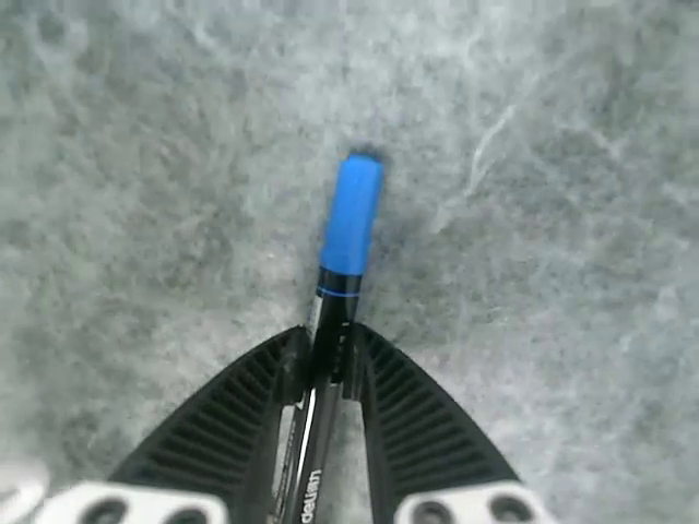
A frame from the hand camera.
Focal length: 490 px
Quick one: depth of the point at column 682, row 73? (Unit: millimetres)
96 millimetres or so.

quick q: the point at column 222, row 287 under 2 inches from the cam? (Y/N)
N

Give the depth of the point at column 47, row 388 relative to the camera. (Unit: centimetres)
Close to 12.9 centimetres.

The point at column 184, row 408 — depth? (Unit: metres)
It's 0.096 metres away.

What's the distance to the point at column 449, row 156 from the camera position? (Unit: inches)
Roughly 4.0 inches from the viewpoint.

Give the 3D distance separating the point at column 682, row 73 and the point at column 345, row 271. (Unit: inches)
It's about 3.1 inches.

